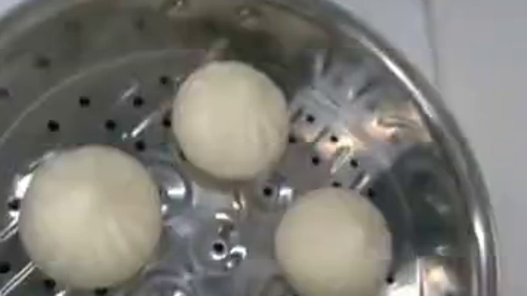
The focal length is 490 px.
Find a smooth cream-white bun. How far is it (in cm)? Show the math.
Position in the image: (91, 207)
Edges: (19, 231), (160, 203)
Size in the image = sqrt((160 - 19)^2 + (231 - 203)^2) = 144 px
True size ≈ 7.1 cm
Distance from the camera = focal length * true size / size in the image = 490 * 7.1 / 144 = 24.2 cm
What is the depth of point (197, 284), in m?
0.287
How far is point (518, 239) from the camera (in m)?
0.462
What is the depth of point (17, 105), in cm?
27.7
